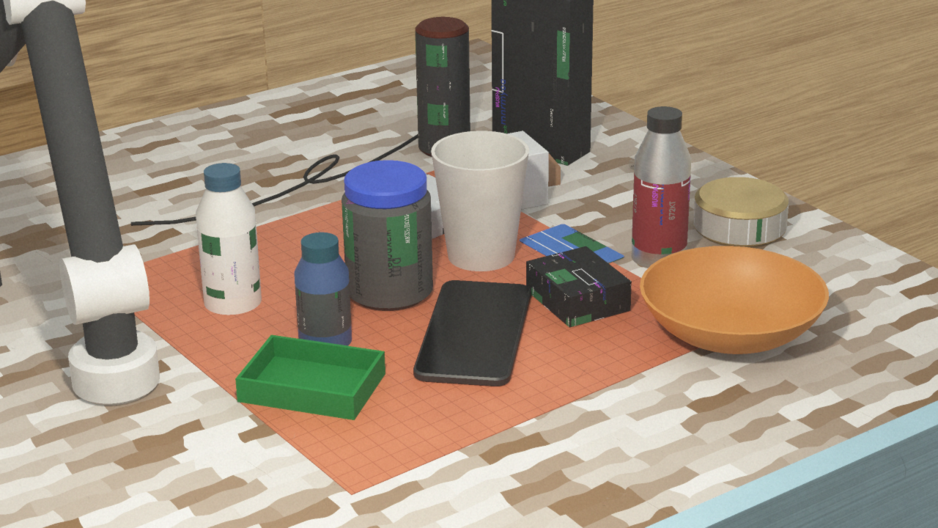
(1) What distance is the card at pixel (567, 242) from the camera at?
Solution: I'd say 1.60 m.
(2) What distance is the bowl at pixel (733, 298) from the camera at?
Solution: I'd say 1.49 m.
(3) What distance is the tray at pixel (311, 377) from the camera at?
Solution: I'd say 1.39 m.
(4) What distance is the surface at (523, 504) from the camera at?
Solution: I'd say 1.24 m.
